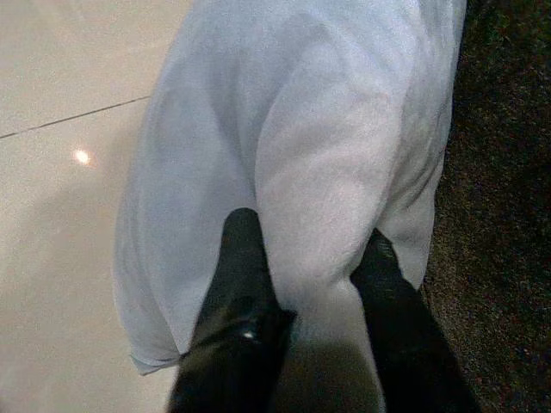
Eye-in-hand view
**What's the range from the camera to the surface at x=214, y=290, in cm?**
6.5 centimetres

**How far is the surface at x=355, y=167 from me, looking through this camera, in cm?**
6.9 centimetres

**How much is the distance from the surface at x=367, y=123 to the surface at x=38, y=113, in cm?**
60.4 centimetres

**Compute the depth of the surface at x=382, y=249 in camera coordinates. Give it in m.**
0.069 metres

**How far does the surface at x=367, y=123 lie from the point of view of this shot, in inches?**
2.9 inches

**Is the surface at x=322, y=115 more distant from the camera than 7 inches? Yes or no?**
No

